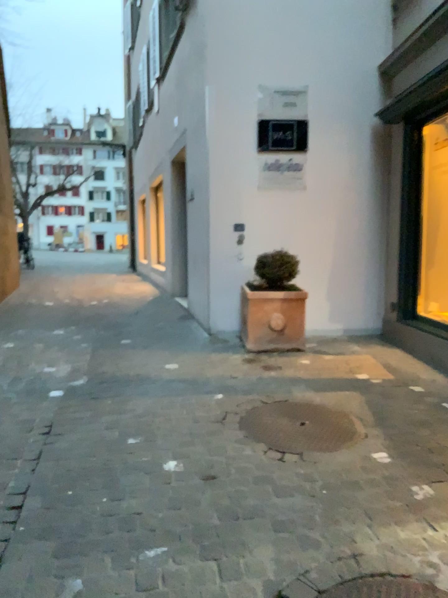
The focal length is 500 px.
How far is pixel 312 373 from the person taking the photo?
3.86 m

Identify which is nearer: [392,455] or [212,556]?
[212,556]

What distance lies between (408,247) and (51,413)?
3.38 meters

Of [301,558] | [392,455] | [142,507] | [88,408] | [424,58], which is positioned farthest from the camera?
[424,58]

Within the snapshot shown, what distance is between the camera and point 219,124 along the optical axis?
4957 millimetres

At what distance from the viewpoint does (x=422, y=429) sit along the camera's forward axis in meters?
2.78

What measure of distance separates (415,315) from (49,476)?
349cm

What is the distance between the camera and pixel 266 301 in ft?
14.7

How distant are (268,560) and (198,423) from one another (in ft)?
4.05

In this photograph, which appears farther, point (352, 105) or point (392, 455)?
point (352, 105)

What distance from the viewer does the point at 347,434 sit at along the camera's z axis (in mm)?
2787

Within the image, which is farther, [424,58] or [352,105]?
[352,105]

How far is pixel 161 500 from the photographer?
216cm

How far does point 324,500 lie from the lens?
2150 millimetres

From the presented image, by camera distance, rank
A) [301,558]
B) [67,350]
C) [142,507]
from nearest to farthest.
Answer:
1. [301,558]
2. [142,507]
3. [67,350]

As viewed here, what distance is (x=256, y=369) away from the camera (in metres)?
4.00

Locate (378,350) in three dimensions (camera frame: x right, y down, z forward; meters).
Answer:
(1.39, 0.52, 4.47)

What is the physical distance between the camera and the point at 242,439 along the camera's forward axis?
109 inches

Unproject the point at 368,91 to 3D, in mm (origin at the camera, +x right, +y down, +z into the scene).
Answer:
(1449, -2001, 4945)

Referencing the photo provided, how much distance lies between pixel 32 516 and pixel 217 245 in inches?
130

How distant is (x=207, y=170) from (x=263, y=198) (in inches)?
24.6

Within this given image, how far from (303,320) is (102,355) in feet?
6.16

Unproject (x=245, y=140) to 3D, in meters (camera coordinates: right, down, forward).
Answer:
(0.22, -1.52, 4.97)
